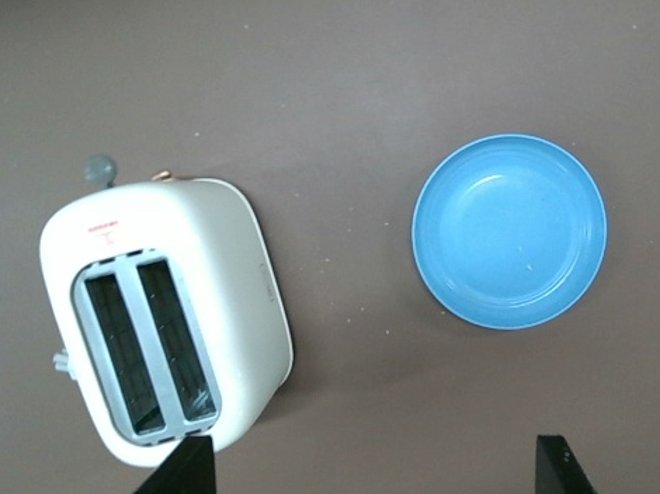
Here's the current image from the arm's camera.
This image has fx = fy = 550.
Operator: State the gripper-frame displacement from the fingertips to the blue plate at column 510, row 230. (in mm)
Robot: right: 112 mm; up: 36 mm; forward: 407 mm
Operator: Tool tip moves 400 mm along its heading. Still short of the white toaster at column 163, row 313 afterwards? (yes/no)
Robot: no
Operator: Checking alignment with the white toaster at column 163, row 313: does the arm go left or right?
Robot: left
